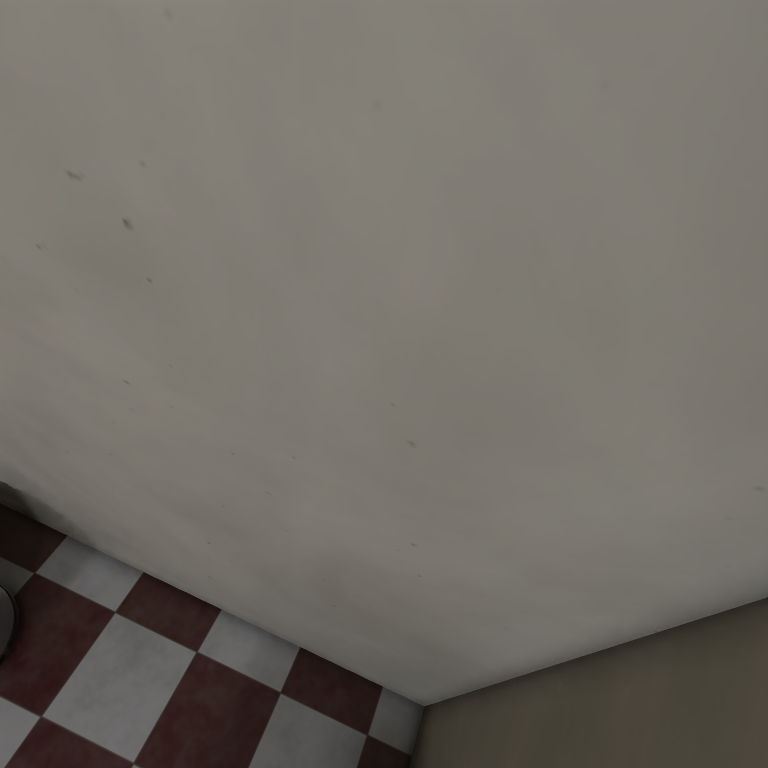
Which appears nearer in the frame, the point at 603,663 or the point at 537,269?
the point at 537,269

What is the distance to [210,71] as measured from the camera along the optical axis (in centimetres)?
23.6

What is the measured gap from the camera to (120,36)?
0.24 m

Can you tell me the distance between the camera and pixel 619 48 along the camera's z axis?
0.579 ft

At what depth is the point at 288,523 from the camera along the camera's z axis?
0.62 metres

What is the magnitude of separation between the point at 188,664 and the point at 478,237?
119.7cm

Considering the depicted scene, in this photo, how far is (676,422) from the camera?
287mm

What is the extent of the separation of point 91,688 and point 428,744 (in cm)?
72.6

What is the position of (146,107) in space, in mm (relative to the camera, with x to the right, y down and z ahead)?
(-132, -154, 263)

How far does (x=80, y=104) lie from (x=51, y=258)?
0.16 m

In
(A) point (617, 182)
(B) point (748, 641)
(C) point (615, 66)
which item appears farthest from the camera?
(B) point (748, 641)

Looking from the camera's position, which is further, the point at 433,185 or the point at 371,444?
the point at 371,444

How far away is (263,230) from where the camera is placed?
295 millimetres

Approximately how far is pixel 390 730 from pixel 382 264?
117.4 cm

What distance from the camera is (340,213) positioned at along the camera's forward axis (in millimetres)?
267

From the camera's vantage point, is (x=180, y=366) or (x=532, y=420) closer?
(x=532, y=420)

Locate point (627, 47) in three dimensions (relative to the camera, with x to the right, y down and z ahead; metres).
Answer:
(0.090, -0.125, 0.176)

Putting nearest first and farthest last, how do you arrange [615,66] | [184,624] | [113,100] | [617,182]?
[615,66] < [617,182] < [113,100] < [184,624]

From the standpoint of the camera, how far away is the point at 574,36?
17.9cm

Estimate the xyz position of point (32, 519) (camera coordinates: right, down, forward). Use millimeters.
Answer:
(-883, 340, 1187)

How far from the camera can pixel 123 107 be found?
0.27 m

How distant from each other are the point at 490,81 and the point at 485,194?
0.157 ft
